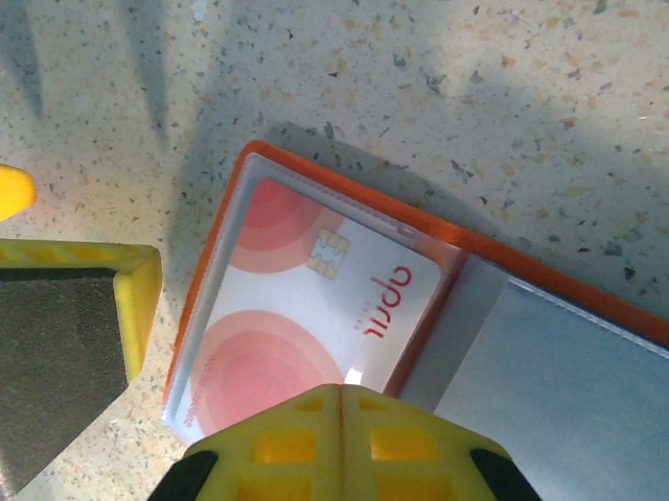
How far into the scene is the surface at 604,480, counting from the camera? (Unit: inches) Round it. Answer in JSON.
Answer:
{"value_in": 3}
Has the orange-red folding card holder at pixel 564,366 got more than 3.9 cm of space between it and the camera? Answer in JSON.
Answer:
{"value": true}
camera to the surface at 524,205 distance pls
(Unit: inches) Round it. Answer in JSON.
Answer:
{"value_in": 4}
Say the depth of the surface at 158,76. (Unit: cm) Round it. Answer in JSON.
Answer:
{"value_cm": 15}
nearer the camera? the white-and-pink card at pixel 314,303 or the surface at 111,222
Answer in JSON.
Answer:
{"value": "white-and-pink card at pixel 314,303"}
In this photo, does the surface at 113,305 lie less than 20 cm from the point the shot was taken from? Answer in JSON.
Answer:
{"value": true}
